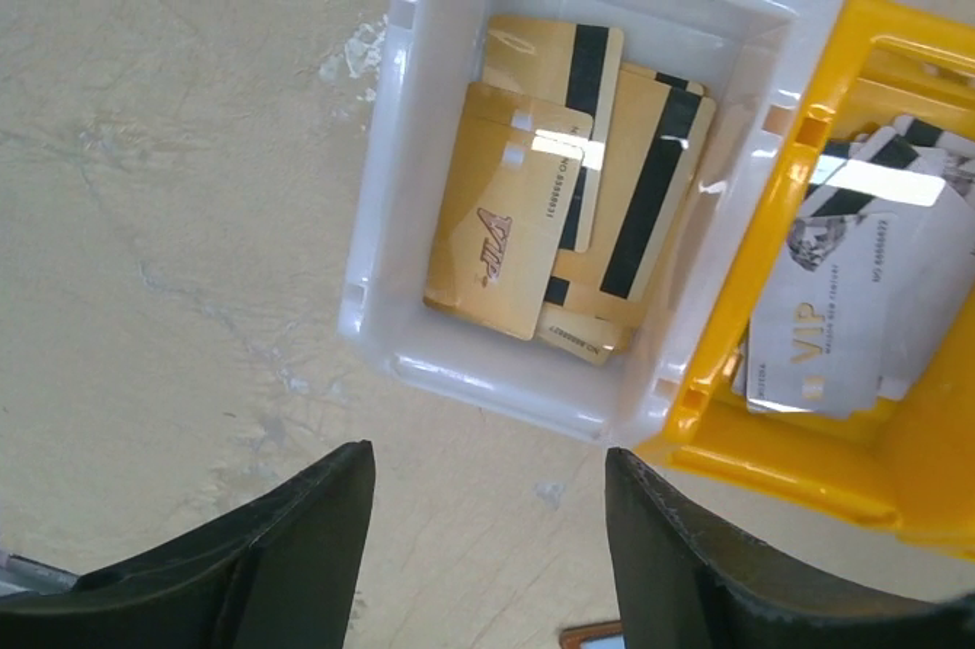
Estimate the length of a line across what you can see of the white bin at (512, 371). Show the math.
Actual size ≈ 12.1 cm
Edge pixels: (366, 165), (745, 226)
Apparent size = sqrt((745 - 366)^2 + (226 - 165)^2) = 384 px
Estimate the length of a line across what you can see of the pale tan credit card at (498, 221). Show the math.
Actual size ≈ 8.5 cm
Edge pixels: (472, 320), (523, 131)
Apparent size = sqrt((523 - 472)^2 + (320 - 131)^2) = 196 px
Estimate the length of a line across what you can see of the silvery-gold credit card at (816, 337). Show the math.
Actual size ≈ 8.4 cm
Edge pixels: (807, 410), (832, 216)
Apparent size = sqrt((832 - 807)^2 + (410 - 216)^2) = 196 px
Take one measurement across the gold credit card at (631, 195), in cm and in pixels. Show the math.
Actual size ≈ 9.7 cm
Edge pixels: (591, 313), (670, 86)
Apparent size = sqrt((670 - 591)^2 + (313 - 86)^2) = 240 px
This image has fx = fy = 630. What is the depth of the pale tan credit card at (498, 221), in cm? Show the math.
Distance from the camera = focal length * actual size / apparent size = 630 * 8.5 / 196 = 27.3 cm
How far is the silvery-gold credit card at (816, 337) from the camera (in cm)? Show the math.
Distance from the camera = focal length * actual size / apparent size = 630 * 8.4 / 196 = 27.0 cm
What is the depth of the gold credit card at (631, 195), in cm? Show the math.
Distance from the camera = focal length * actual size / apparent size = 630 * 9.7 / 240 = 25.5 cm
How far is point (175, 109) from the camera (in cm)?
28.2
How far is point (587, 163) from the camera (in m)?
0.26
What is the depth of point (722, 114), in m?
0.24
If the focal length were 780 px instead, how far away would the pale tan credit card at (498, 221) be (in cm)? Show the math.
Distance from the camera = focal length * actual size / apparent size = 780 * 8.5 / 196 = 33.8 cm
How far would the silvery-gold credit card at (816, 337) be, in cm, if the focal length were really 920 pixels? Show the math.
Distance from the camera = focal length * actual size / apparent size = 920 * 8.4 / 196 = 39.4 cm
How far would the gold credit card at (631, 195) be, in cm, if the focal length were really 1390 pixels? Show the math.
Distance from the camera = focal length * actual size / apparent size = 1390 * 9.7 / 240 = 56.2 cm
